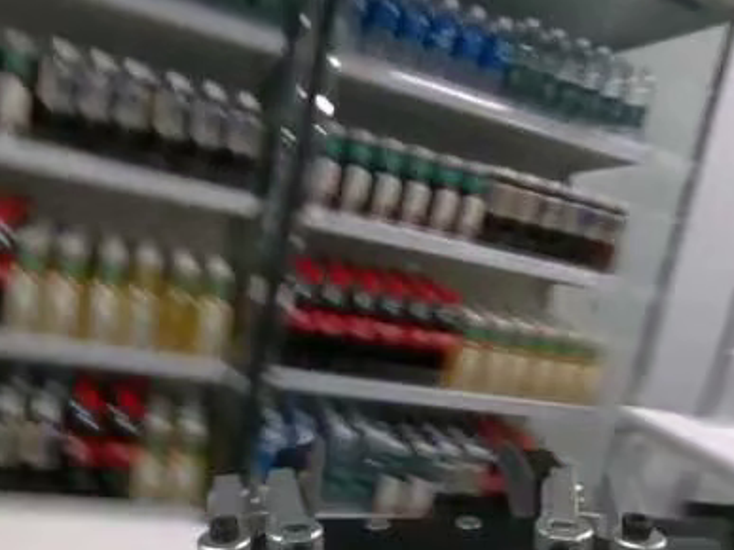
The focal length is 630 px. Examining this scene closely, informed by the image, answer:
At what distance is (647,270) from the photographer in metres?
1.581

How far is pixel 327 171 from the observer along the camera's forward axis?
137.2cm

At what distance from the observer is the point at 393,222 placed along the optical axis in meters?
1.459

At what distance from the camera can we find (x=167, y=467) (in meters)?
1.319

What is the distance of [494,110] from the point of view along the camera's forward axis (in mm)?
1485

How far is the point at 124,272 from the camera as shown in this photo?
4.205 ft

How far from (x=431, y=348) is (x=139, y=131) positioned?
0.795 m

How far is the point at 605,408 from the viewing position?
1.619 m

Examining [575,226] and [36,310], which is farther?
[575,226]

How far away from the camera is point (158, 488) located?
130.8 centimetres

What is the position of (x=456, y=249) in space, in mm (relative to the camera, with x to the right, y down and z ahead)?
(210, -59, 1481)

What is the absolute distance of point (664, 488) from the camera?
2.572 m

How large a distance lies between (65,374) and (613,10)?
158.8 cm

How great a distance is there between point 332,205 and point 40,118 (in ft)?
1.978

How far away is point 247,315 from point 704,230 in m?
1.913

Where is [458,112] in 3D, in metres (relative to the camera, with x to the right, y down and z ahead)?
(0.217, -0.384, 1.510)

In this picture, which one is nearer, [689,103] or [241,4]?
[241,4]

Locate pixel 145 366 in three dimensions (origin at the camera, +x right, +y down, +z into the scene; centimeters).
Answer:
(-45.3, 18.8, 127.3)

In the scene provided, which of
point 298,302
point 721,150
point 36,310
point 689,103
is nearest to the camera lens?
point 36,310

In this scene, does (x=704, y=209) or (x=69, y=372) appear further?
(x=704, y=209)

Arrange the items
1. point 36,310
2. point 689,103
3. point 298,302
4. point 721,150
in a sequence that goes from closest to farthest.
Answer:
point 36,310 < point 298,302 < point 689,103 < point 721,150

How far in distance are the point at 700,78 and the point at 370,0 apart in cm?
83.1

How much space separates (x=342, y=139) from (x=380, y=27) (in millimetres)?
256
